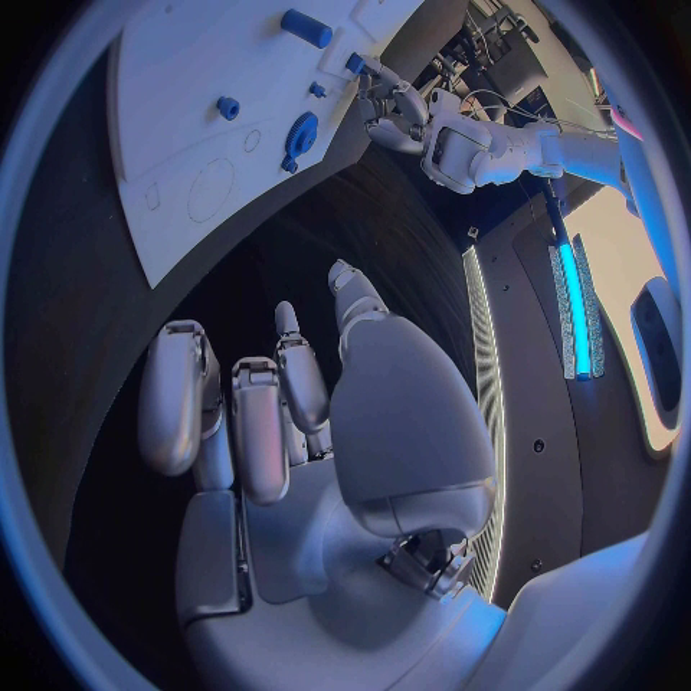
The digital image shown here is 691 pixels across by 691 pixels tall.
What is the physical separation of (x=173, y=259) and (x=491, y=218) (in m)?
3.580

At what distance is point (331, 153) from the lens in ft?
1.355

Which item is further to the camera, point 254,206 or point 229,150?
point 254,206

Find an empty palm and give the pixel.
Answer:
[290, 529]

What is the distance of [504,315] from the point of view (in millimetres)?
1786

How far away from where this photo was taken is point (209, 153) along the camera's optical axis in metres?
0.117

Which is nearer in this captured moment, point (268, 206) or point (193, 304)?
point (193, 304)

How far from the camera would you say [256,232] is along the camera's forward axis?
0.346 metres

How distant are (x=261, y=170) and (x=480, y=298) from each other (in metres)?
2.817

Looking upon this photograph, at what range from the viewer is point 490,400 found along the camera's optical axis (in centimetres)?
160.6

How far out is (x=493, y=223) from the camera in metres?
2.264

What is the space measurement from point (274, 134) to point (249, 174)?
51 millimetres

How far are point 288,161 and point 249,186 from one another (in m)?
0.072

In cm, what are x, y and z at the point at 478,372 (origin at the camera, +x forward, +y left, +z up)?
(185.1, -155.0, -24.3)

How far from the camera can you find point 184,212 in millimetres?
136

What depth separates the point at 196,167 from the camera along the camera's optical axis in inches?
4.53

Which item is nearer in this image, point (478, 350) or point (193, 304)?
point (193, 304)

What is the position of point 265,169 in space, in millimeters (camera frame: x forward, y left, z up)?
(216, 105, 196)
